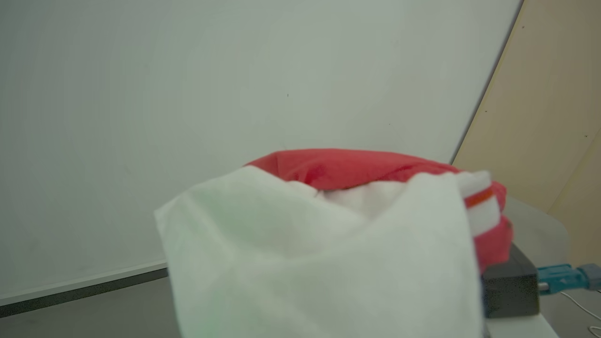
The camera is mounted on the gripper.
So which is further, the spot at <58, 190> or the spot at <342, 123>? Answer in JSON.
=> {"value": "spot at <342, 123>"}
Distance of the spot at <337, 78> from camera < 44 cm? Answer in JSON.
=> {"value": false}
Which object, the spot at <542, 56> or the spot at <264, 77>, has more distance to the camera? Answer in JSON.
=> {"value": "spot at <542, 56>"}
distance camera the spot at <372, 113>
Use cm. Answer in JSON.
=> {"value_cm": 93.0}
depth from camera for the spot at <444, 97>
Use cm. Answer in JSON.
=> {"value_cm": 118.9}
